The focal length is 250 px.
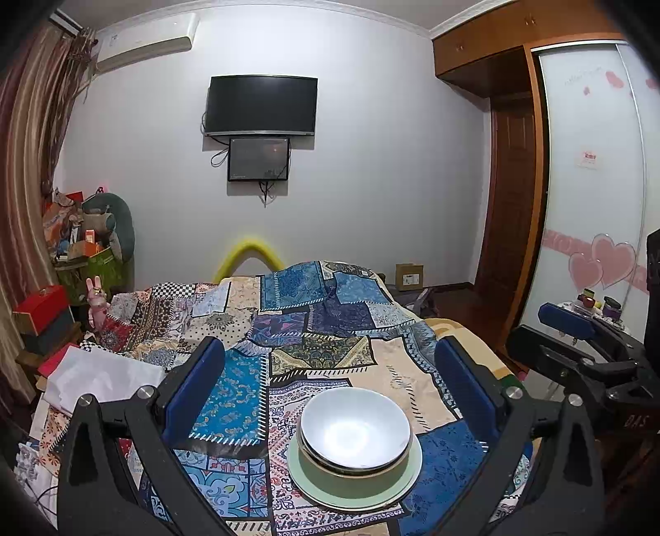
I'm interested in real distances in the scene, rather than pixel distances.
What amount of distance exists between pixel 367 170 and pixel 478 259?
1489mm

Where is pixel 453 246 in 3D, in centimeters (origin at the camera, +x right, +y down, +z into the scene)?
(117.6, -18.9, 222.8)

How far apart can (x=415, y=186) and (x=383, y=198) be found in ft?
1.028

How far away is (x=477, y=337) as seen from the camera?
0.569 m

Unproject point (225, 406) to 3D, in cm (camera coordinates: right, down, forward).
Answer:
(-19.8, 26.4, 39.5)

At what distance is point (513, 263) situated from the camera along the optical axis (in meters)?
1.813

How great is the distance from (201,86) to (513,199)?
8.653 ft

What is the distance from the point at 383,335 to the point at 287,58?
73.66 inches

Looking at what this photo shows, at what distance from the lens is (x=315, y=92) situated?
1.431m

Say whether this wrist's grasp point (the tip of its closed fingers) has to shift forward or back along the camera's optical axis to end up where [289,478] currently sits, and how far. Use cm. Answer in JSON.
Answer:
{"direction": "forward", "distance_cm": 13.8}

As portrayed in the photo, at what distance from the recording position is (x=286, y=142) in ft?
4.887

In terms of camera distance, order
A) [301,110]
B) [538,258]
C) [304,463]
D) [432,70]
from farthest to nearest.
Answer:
1. [432,70]
2. [301,110]
3. [538,258]
4. [304,463]

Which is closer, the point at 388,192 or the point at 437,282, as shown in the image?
the point at 388,192

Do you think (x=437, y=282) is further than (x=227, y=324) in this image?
Yes

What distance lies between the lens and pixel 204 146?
1.408 metres

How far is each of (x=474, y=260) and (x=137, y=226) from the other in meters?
3.018

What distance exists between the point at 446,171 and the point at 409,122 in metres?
0.545

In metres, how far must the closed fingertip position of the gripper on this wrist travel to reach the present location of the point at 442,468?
0.345

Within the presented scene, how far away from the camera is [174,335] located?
0.830m

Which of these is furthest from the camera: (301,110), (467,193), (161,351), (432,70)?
(467,193)

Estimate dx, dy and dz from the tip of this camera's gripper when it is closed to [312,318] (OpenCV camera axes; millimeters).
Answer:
(-58, 128, 645)

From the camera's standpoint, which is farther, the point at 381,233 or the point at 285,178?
the point at 381,233

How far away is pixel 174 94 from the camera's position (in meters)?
1.208

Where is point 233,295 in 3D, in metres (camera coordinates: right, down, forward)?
(-0.385, 0.117, 0.950)

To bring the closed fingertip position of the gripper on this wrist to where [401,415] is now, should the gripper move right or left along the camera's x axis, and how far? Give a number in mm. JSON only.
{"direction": "right", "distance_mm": 101}

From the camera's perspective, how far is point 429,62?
1.591m

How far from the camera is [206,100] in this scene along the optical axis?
1300 mm
